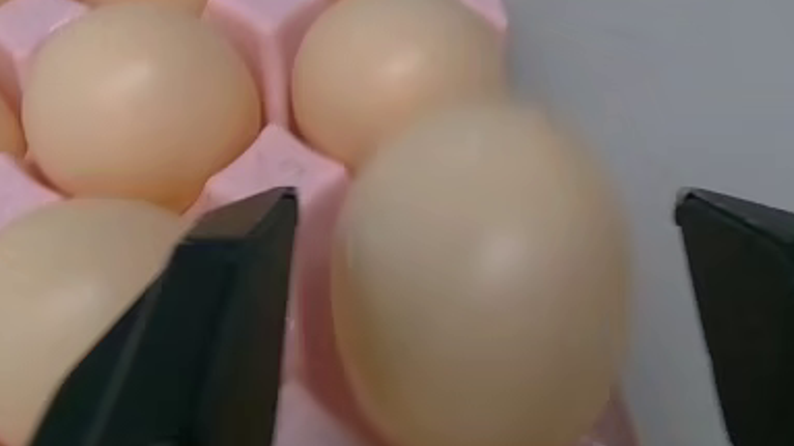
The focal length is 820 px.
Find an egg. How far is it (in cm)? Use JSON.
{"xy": [481, 235], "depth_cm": 9.4}
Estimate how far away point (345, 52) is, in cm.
12.8
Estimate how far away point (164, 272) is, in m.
0.08
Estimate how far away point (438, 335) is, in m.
0.09
